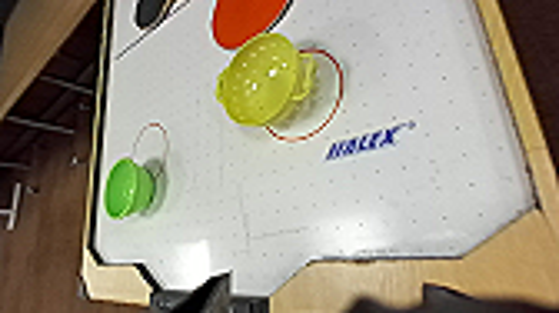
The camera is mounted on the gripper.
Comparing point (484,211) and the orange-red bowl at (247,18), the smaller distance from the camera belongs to point (484,211).
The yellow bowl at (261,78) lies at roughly 41.6 centimetres from the camera.
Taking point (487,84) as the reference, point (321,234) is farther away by 7.2 centimetres.
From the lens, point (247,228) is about 40.4 centimetres away.
